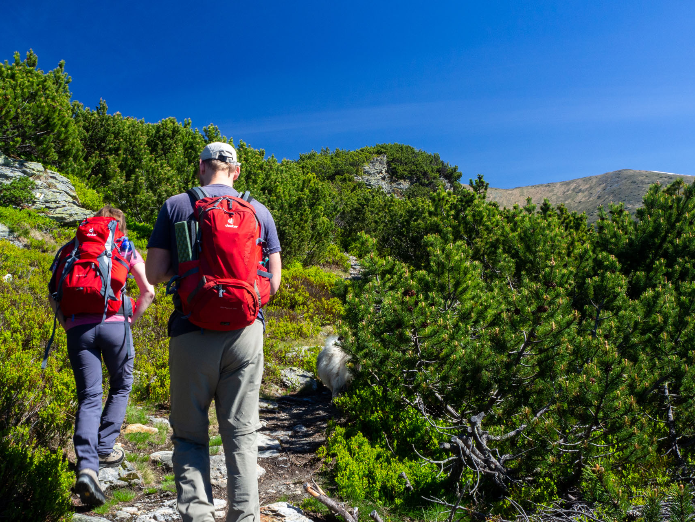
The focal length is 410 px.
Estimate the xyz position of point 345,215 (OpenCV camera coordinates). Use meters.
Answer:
(-0.09, -2.33, 21.09)

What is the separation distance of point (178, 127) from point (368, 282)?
1579 centimetres

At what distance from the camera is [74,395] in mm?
3613

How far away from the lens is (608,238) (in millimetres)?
5909

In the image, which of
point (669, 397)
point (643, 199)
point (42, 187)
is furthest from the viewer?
point (42, 187)

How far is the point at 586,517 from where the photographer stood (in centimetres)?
275

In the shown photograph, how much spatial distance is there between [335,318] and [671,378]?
688cm

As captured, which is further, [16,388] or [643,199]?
[643,199]

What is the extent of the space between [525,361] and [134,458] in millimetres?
3593

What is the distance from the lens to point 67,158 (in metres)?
14.5

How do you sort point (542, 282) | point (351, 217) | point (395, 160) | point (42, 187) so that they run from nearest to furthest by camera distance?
point (542, 282), point (42, 187), point (351, 217), point (395, 160)

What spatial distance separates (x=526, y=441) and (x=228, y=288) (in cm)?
309

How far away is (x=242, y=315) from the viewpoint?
1966 mm

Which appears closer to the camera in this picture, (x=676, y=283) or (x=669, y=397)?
(x=669, y=397)

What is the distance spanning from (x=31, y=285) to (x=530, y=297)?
23.6 feet

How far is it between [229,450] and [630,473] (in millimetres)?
3468

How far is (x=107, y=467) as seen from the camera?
10.3 ft

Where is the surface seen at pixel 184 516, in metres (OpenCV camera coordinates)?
(-0.78, 1.22, 2.01)

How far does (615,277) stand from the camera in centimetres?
433

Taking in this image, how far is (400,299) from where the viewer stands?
4215 mm

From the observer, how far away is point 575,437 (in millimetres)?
3230

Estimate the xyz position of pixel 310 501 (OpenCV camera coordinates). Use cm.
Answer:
(-30, 195, 337)

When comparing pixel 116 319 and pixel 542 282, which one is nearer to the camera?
pixel 116 319
